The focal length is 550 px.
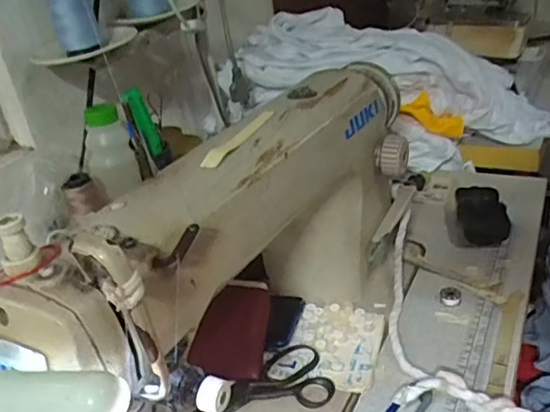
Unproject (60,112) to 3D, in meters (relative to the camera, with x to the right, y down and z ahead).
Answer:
(-0.270, -0.118, 0.688)

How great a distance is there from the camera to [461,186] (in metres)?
0.75

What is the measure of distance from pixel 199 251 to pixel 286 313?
10.75 inches

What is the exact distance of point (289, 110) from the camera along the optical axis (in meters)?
0.46

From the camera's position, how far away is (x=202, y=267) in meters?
0.33

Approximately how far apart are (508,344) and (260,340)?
223 mm

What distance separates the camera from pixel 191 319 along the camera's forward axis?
0.33 meters

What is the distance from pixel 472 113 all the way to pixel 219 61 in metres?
0.41

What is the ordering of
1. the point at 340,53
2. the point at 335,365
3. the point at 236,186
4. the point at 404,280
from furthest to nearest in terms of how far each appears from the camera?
the point at 340,53
the point at 404,280
the point at 335,365
the point at 236,186

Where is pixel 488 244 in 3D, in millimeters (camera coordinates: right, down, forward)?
(250, 45, 641)

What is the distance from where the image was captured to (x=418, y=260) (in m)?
0.62

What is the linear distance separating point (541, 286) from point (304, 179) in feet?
1.32

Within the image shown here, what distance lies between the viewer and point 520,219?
669mm

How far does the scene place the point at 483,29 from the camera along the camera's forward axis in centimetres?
133.6

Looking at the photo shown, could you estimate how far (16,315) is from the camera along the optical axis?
261 mm

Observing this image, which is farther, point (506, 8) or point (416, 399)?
point (506, 8)

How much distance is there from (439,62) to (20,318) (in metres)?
0.71

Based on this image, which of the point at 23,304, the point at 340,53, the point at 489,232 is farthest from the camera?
the point at 340,53

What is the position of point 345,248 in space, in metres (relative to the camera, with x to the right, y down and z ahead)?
(0.071, 0.043, 0.553)

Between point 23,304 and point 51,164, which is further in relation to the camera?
point 51,164

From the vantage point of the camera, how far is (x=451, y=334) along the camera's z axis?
0.52 m

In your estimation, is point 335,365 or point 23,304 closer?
point 23,304

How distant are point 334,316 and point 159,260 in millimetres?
292
